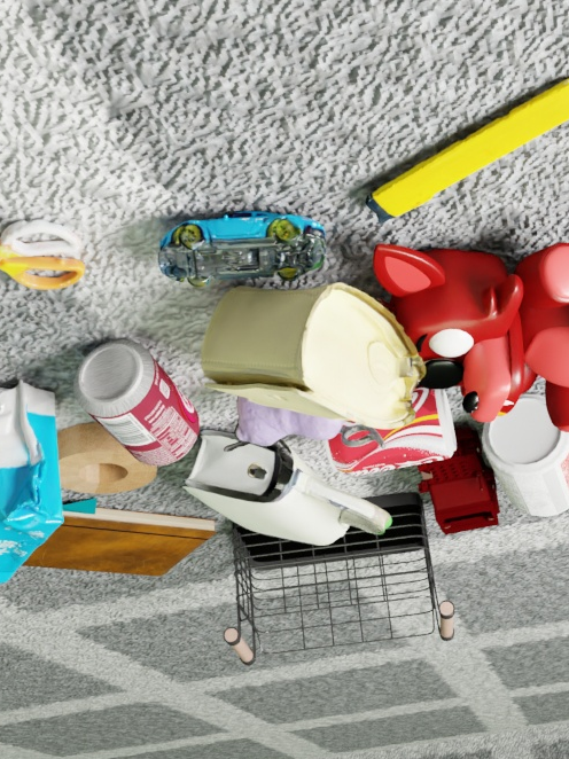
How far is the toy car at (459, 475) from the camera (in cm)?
102.9
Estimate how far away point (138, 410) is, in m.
0.778
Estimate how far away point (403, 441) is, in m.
0.861
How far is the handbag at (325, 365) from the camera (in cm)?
70.6
